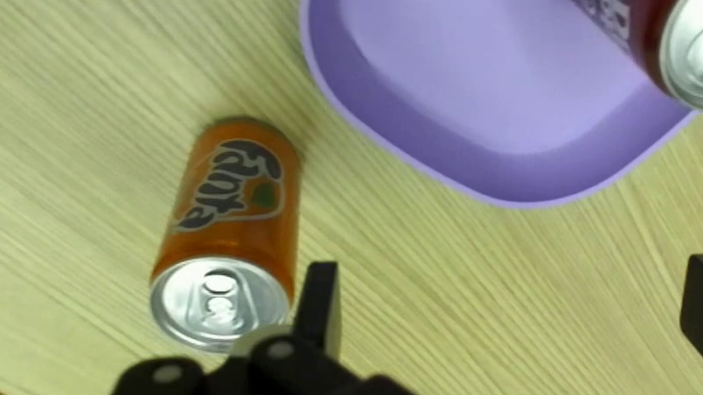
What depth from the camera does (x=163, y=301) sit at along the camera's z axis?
0.253 meters

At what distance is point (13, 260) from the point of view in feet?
1.217

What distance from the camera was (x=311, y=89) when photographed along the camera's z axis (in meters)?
0.312

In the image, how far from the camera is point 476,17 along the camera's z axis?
29.0 cm

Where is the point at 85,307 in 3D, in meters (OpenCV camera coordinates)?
(-0.159, 0.066, 0.393)

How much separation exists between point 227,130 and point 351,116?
63 mm

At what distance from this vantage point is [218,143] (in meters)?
0.301

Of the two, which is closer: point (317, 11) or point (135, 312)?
point (317, 11)

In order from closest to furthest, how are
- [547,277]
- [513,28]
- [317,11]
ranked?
[317,11], [513,28], [547,277]

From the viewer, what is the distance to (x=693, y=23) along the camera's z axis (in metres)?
0.183

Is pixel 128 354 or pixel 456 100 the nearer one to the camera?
pixel 456 100

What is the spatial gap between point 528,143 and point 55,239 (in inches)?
10.34

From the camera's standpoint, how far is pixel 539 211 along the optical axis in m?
0.359

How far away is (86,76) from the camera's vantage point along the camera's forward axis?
0.307 metres

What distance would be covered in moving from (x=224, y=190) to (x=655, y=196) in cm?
24.2

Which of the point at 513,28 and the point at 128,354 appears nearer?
the point at 513,28

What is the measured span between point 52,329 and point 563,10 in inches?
13.62

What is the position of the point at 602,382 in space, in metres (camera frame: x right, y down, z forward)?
(0.183, 0.135, 0.452)

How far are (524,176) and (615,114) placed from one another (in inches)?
2.15

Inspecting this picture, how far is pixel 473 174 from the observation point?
0.319 m

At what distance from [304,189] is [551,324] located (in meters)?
0.194

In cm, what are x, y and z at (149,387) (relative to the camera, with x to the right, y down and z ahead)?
(-3.2, 3.1, 10.4)

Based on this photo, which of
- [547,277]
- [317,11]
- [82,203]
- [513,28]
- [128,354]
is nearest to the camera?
[317,11]
